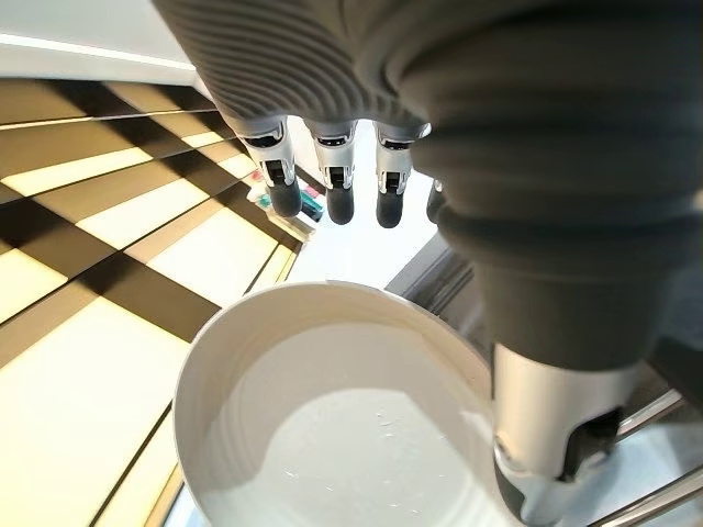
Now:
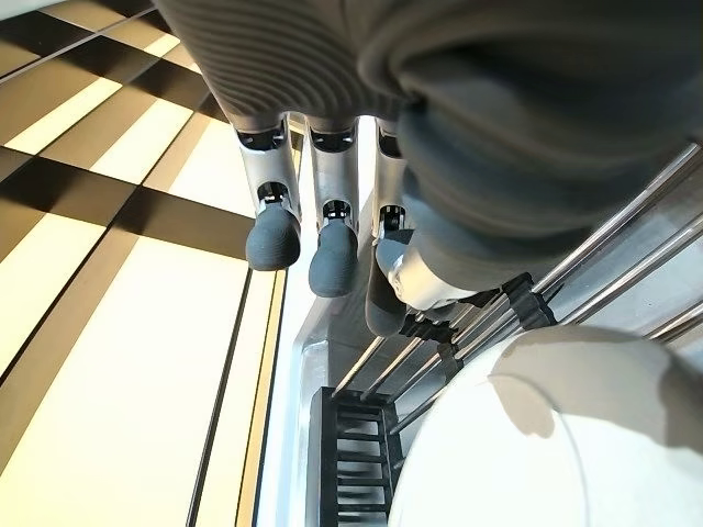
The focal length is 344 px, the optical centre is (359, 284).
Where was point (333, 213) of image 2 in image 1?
moved
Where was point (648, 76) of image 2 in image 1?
on the gripper
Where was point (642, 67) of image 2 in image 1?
on the gripper
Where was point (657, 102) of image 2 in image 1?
on the gripper
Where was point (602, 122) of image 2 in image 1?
on the gripper
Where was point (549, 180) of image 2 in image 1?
on the gripper
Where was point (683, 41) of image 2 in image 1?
on the gripper
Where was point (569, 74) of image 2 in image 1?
on the gripper
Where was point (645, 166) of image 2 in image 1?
on the gripper
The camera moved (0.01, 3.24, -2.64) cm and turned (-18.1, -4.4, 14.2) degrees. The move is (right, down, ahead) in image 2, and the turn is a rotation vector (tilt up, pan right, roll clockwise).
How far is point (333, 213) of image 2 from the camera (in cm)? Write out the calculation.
Match in image 1: it moved, so can't triangulate
Depth ≈ 15.1 cm
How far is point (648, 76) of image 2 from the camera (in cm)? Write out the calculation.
Match in image 1: it moves with the camera, so can't triangulate
Depth ≈ 4.4 cm
